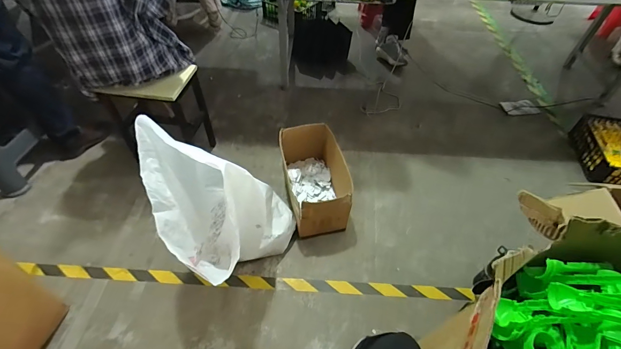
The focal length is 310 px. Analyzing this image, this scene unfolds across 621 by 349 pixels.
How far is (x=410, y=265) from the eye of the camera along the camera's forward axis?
125.3 cm

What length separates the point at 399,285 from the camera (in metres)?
1.198

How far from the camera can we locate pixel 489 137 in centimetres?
169.4

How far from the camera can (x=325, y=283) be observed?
1.196 meters

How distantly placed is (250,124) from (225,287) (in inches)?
37.30

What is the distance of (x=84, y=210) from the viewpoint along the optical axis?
4.597 feet

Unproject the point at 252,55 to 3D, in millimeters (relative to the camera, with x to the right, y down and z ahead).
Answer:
(-418, -863, 2302)

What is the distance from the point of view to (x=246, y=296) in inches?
45.34

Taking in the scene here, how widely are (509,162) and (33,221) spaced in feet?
7.152

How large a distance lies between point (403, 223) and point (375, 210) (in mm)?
136

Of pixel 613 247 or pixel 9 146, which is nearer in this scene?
pixel 613 247

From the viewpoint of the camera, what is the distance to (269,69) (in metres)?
2.196

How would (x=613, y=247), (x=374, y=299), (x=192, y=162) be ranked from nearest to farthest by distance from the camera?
1. (x=613, y=247)
2. (x=192, y=162)
3. (x=374, y=299)

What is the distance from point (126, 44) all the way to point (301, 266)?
1.001 metres

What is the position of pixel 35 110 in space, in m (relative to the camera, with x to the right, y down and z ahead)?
(-1.229, -0.285, 1.433)

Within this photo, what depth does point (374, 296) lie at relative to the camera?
3.767 ft

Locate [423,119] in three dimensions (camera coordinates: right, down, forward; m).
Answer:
(0.663, -0.319, 1.826)

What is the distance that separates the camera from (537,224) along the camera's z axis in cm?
57.6

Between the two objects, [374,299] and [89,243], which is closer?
[374,299]

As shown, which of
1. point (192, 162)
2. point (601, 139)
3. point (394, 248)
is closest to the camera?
point (192, 162)

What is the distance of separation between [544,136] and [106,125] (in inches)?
97.91

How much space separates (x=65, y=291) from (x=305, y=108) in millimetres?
1398
